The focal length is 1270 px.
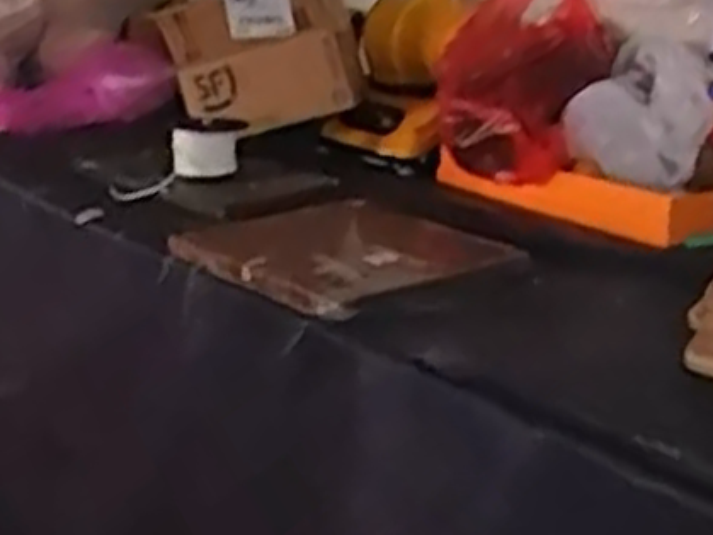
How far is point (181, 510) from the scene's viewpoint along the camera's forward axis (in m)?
1.40

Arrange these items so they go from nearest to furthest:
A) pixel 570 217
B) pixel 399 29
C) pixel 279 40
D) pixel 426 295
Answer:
1. pixel 426 295
2. pixel 570 217
3. pixel 279 40
4. pixel 399 29

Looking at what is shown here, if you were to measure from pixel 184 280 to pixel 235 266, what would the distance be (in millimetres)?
63

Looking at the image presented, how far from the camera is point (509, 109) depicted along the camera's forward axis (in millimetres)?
1340

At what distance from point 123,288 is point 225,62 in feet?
0.97

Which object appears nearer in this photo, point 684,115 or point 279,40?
point 684,115

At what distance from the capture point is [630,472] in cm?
84.8

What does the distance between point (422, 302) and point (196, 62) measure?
0.62 meters

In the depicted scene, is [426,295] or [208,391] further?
[208,391]

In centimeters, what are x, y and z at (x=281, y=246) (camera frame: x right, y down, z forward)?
(-7.1, -2.0, 121.1)

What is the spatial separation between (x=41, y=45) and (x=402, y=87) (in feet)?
1.89

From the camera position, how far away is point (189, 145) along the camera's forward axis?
1.44m

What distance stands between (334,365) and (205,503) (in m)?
0.33

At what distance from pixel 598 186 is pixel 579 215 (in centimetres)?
4.1

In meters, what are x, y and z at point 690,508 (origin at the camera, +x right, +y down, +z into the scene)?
(0.212, 0.153, 0.803)

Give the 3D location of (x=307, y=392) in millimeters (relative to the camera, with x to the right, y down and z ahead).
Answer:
(-46, 116, 1190)

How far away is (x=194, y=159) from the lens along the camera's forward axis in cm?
143.6

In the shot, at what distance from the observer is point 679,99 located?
1390 millimetres

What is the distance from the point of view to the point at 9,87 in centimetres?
179.8

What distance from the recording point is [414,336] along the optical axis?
100.7cm

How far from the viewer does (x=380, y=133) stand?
1618mm

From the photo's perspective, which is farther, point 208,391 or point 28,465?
point 28,465

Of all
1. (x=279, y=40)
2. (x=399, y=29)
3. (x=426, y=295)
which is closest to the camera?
(x=426, y=295)
